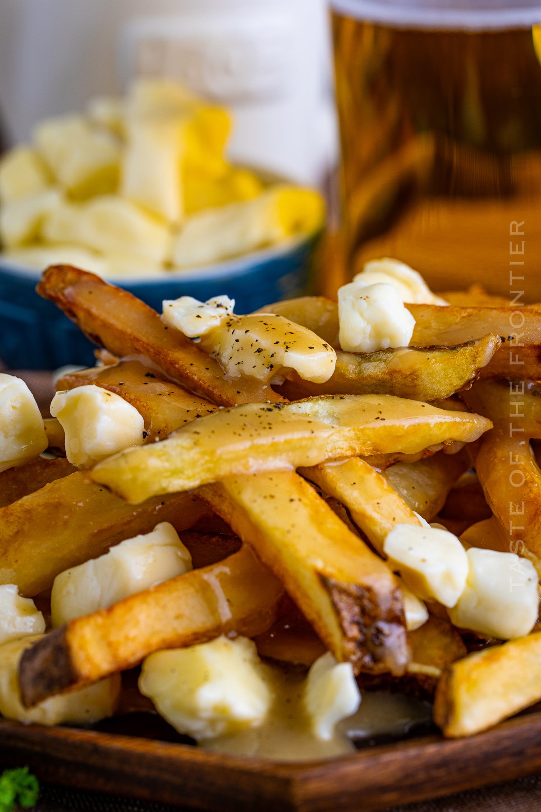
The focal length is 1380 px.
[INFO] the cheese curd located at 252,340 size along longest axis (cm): 3.9
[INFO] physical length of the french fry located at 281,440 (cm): 8.0
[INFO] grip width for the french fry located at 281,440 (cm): 1.3
